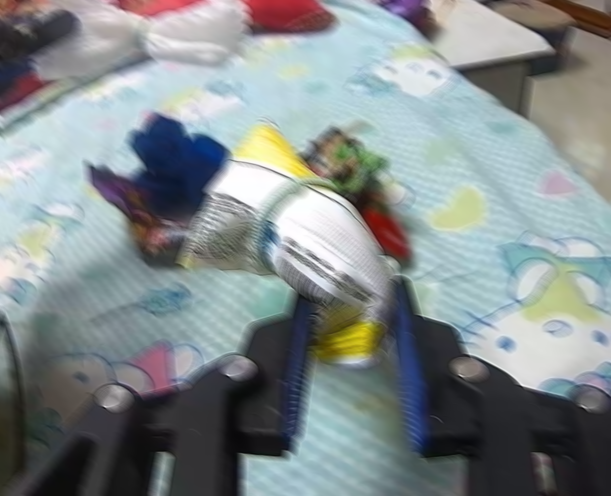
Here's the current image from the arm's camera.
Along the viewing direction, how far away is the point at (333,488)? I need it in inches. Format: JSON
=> {"answer_in": 6}
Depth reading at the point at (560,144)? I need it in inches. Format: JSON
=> {"answer_in": 41}
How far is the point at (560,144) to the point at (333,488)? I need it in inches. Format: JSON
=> {"answer_in": 49}
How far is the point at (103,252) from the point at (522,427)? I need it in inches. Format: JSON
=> {"answer_in": 11}
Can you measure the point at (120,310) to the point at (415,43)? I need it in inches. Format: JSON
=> {"answer_in": 15}
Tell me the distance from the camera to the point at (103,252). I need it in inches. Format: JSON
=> {"answer_in": 10}
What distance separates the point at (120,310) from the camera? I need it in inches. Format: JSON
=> {"answer_in": 9}
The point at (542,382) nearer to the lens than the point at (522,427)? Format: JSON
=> {"answer": false}
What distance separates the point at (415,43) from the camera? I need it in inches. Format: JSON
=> {"answer_in": 15}
